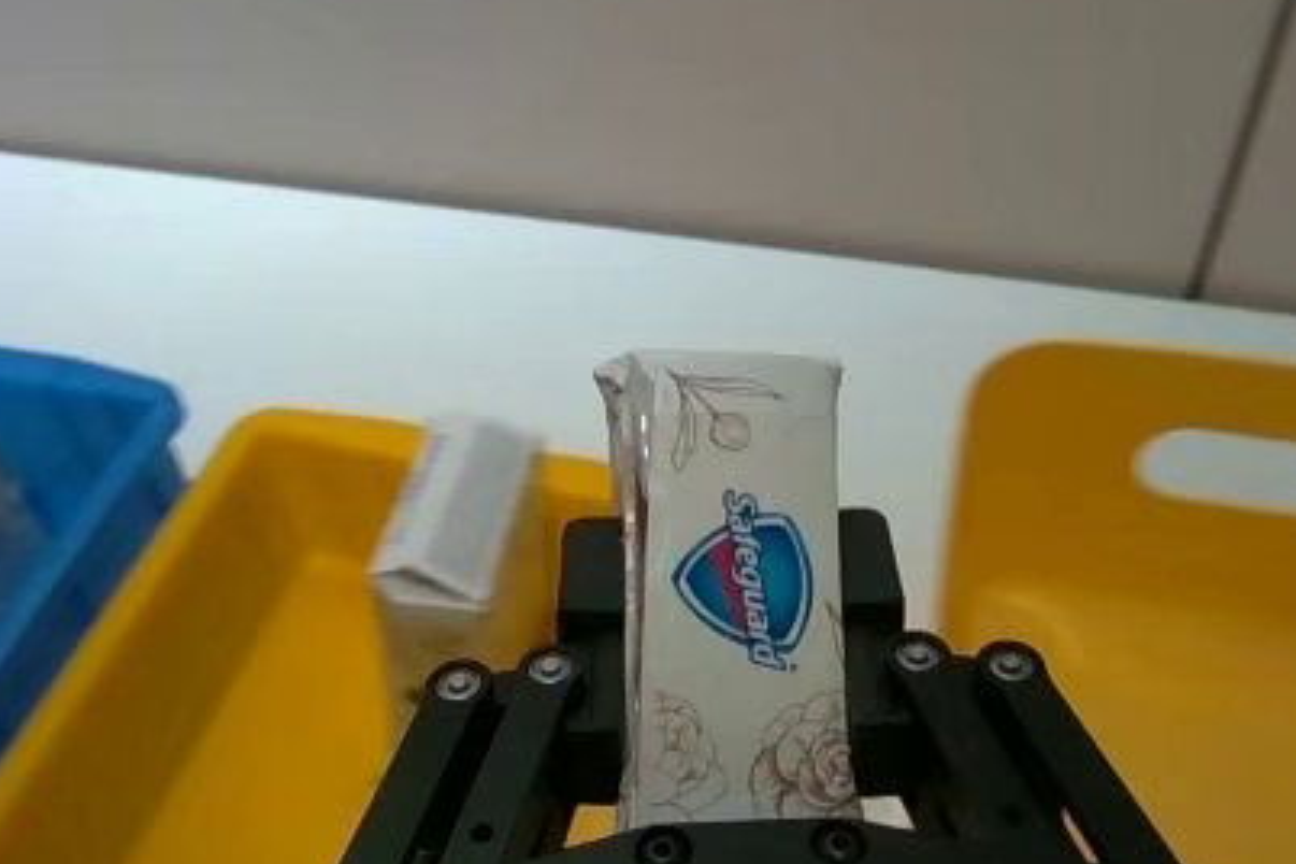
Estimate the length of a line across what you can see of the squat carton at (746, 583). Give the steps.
Physical span: about 2.6 cm
Edges: (623, 589), (839, 579)
Apparent span = sqrt((839 - 623)^2 + (589 - 579)^2) = 216 px
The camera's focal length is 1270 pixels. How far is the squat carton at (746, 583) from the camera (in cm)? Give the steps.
Distance from the camera = focal length * physical span / apparent span = 1270 * 2.6 / 216 = 15.3 cm
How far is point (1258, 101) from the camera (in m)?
0.490
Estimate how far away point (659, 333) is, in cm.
55.1
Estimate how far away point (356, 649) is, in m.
0.438
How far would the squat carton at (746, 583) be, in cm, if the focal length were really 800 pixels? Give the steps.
Distance from the camera = focal length * physical span / apparent span = 800 * 2.6 / 216 = 9.6 cm
